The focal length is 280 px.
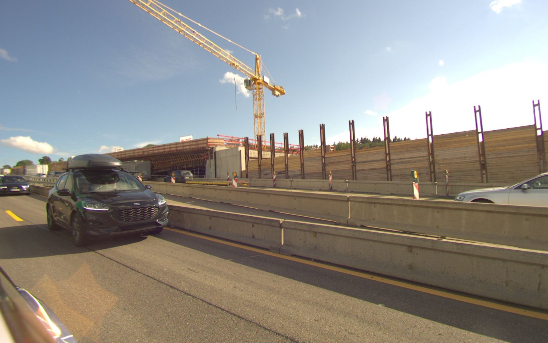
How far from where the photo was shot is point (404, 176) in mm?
22863

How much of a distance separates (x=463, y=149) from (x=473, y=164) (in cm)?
121

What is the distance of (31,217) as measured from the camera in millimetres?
10790

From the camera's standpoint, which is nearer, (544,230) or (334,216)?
(544,230)

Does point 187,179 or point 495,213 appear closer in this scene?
point 495,213

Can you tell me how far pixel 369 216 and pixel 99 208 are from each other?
6.49 metres

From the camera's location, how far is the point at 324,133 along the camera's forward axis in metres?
27.9

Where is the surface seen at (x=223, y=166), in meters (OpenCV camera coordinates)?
(-6.30, -0.53, 38.39)

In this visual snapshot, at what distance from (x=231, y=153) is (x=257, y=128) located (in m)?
34.2

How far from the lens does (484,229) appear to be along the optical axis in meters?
5.63

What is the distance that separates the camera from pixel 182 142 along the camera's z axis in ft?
141

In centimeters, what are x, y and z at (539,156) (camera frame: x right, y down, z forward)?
(1689, -88, 1784)

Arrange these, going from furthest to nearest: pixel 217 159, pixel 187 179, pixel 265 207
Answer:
pixel 217 159
pixel 187 179
pixel 265 207

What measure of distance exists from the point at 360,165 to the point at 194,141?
24.8 m

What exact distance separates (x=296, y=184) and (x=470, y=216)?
1888 centimetres

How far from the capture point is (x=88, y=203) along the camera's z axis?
636 centimetres

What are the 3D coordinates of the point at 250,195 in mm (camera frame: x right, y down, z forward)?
(-807, 1036, 11934)

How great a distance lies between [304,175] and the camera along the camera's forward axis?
28.9m

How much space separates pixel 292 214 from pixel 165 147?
40.6 m

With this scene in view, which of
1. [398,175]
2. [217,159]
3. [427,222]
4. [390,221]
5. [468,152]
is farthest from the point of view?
[217,159]

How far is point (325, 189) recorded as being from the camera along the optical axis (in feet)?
72.3

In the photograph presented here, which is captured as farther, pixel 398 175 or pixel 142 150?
pixel 142 150

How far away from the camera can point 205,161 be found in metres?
40.6
